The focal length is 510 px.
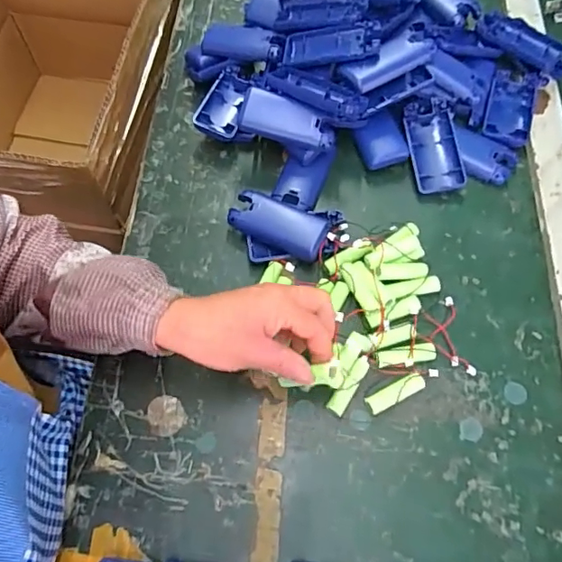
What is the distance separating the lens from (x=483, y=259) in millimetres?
489

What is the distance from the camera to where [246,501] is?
0.41 metres

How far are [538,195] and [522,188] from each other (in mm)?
15

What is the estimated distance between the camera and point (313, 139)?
484 millimetres

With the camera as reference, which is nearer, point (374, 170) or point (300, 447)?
point (300, 447)

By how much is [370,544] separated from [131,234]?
33.7 cm

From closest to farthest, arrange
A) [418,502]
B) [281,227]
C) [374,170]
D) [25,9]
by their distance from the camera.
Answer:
[418,502] < [281,227] < [374,170] < [25,9]

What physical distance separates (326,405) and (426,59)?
34.5 centimetres

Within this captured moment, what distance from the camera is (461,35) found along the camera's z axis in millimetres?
573

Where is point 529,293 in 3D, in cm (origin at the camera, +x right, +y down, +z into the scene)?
(21.9, 1.0, 47.4)

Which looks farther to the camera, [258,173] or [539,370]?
[258,173]

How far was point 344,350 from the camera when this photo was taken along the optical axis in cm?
40.4

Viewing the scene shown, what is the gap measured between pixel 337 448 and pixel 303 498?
46 mm

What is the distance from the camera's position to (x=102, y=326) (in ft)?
1.22

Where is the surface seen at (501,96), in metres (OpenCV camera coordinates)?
(0.237, -0.201, 0.563)

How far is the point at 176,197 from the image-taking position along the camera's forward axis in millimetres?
517

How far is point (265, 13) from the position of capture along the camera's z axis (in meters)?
0.59

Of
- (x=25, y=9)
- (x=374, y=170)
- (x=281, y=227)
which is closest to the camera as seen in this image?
(x=281, y=227)

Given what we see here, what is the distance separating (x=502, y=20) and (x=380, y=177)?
23.7cm

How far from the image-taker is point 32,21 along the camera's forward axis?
735mm

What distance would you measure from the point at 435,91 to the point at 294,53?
14.9 cm

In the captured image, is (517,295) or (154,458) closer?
(154,458)

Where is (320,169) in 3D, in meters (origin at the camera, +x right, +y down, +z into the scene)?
(0.038, -0.111, 0.503)
